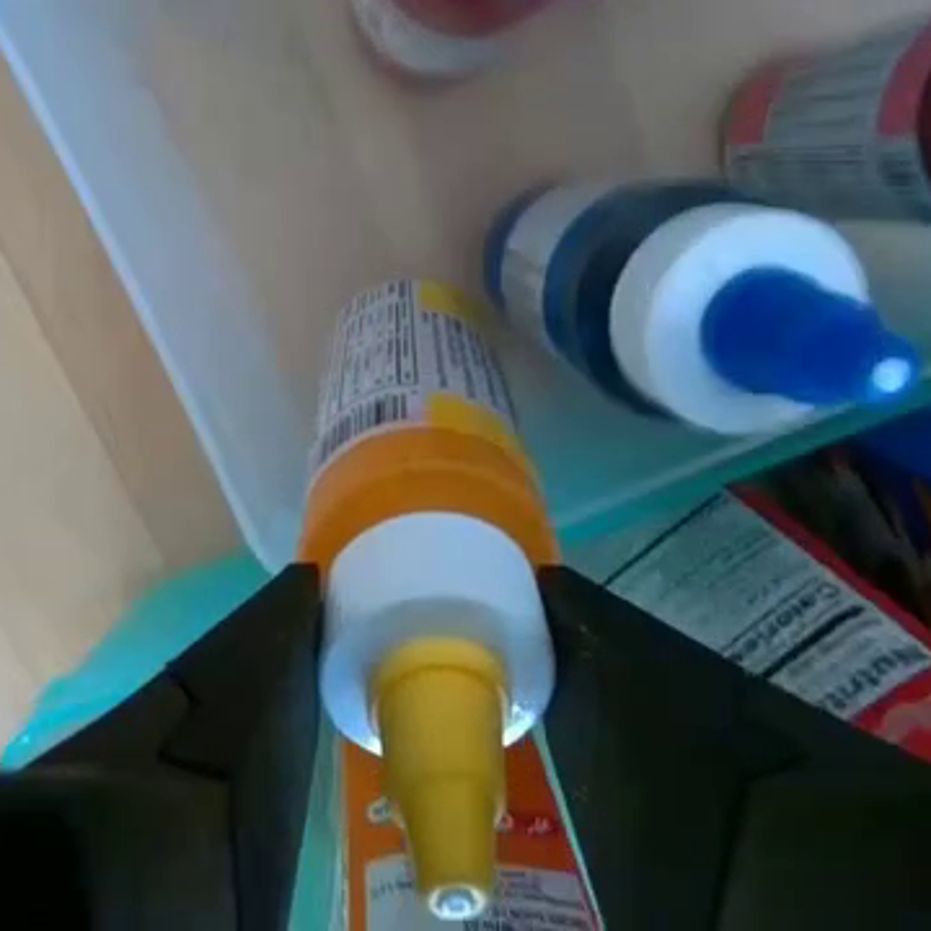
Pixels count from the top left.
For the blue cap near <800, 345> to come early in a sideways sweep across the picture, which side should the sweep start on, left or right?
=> right
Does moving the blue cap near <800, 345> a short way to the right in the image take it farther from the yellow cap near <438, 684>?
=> yes
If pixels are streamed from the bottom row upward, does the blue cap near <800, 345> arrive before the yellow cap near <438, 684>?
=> no
